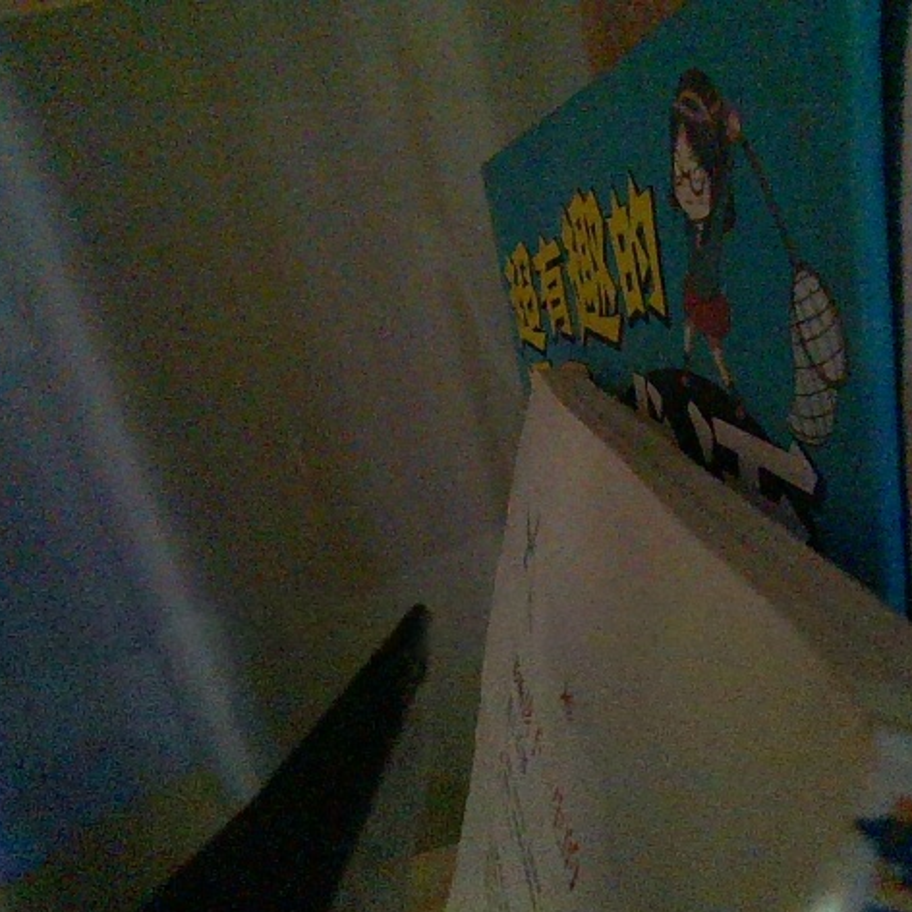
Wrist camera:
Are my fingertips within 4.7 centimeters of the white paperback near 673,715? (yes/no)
Yes
